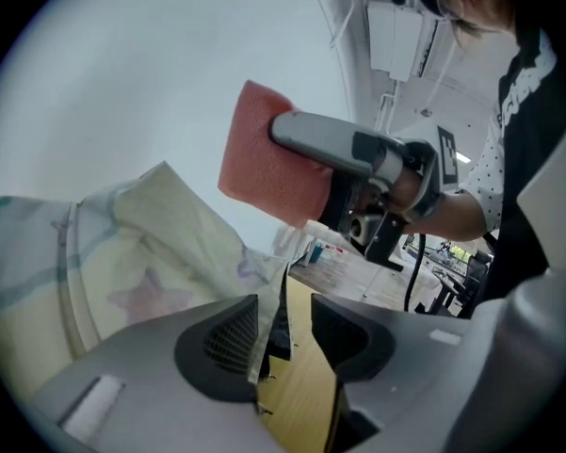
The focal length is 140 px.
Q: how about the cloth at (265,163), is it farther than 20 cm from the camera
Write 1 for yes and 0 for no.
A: 0
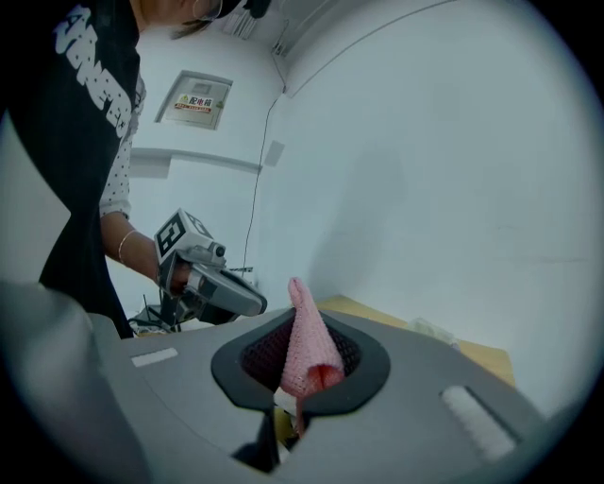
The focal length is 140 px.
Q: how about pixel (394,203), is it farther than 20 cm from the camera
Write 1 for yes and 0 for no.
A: 1
